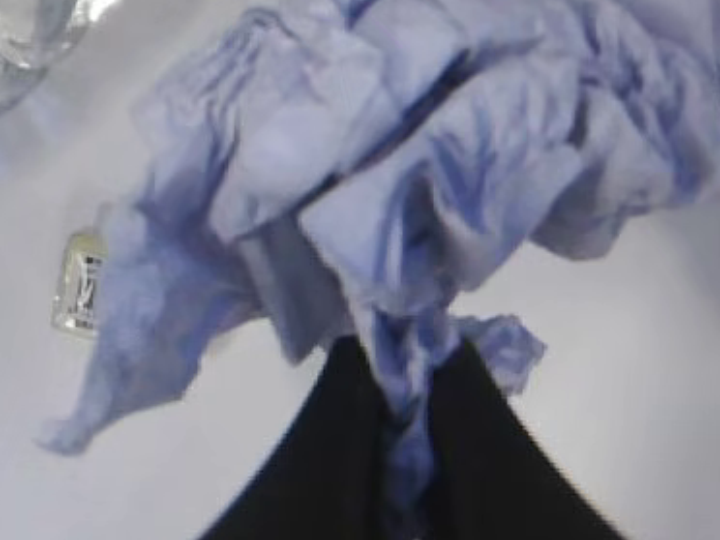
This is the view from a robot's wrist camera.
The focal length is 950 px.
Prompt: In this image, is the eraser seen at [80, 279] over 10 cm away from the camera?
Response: Yep

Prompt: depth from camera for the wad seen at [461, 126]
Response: 9.4 cm

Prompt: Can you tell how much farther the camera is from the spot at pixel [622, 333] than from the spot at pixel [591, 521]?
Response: 10.5 cm

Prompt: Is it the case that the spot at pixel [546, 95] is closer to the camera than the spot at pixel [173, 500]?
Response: Yep

